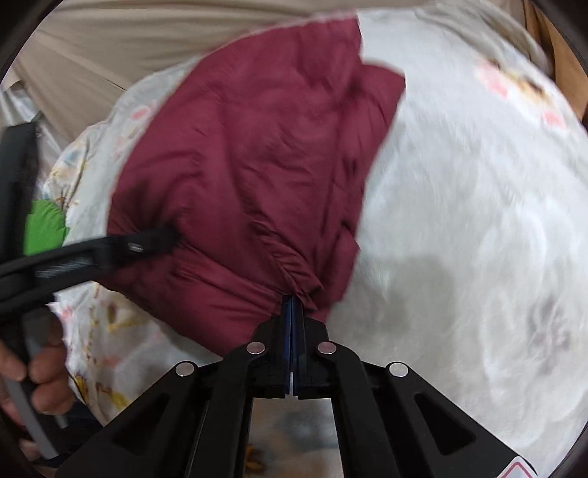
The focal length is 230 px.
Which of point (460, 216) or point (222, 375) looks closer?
point (222, 375)

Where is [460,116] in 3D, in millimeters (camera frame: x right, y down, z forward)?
(177, -137, 161)

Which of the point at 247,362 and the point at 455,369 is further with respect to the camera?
the point at 455,369

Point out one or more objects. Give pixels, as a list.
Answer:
- jacket (250, 166)

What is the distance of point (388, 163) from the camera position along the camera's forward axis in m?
0.18

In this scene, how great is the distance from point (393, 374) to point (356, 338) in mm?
101

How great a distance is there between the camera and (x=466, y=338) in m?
0.13

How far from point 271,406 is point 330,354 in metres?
0.13

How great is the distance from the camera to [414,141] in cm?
17.7

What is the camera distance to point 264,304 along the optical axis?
0.437ft

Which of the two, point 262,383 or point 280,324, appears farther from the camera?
point 280,324

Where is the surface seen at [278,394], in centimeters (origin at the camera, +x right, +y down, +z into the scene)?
(-0.5, 5.0, 6.4)

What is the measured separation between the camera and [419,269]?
0.509 ft

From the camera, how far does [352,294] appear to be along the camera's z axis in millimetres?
168

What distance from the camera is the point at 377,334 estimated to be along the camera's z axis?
15.3 cm

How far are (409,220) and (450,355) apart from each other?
115 millimetres

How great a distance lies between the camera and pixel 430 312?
14.3 centimetres

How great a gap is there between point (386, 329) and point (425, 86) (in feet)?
0.88
